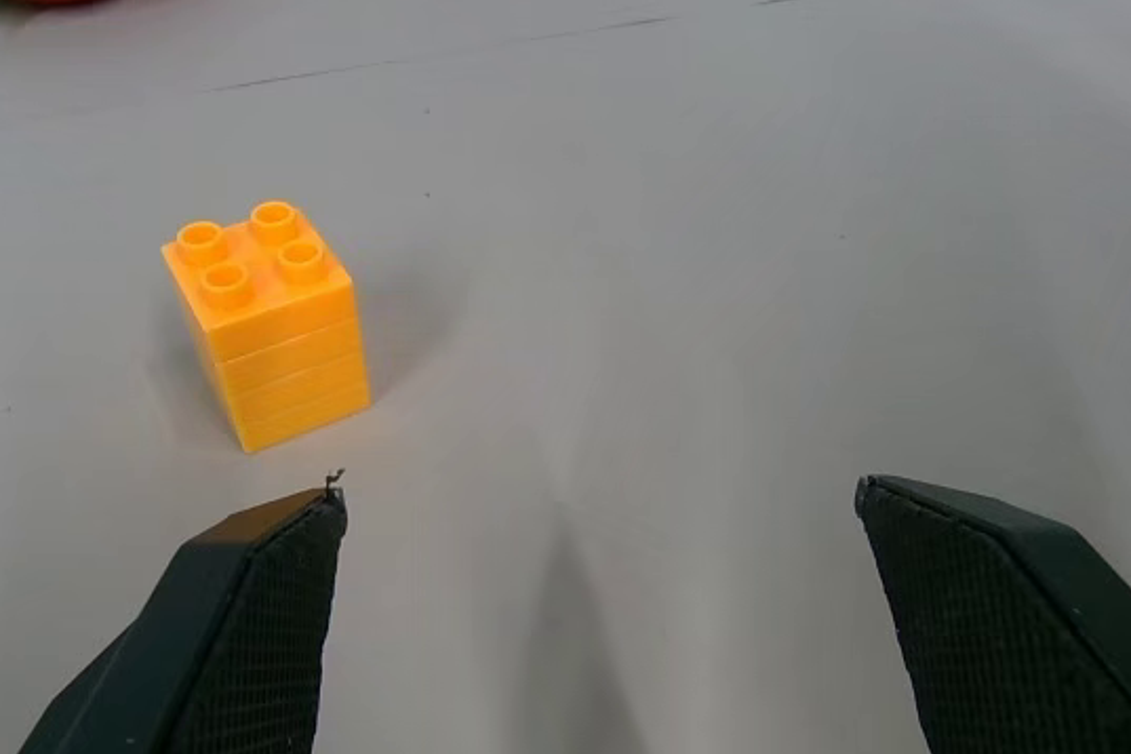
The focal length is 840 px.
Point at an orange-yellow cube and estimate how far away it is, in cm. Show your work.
Position in the image: (266, 325)
Opposite edges: (240, 224), (319, 426)
Size in pixels = √((319 - 240)² + (426 - 224)²) = 217 px
Physical size ≈ 4.8 cm
Depth = focal length × physical size / size in pixels = 840 × 4.8 / 217 = 18.6 cm
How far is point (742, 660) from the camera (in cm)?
15.8
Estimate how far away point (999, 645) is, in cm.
7.2
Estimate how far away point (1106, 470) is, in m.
0.19
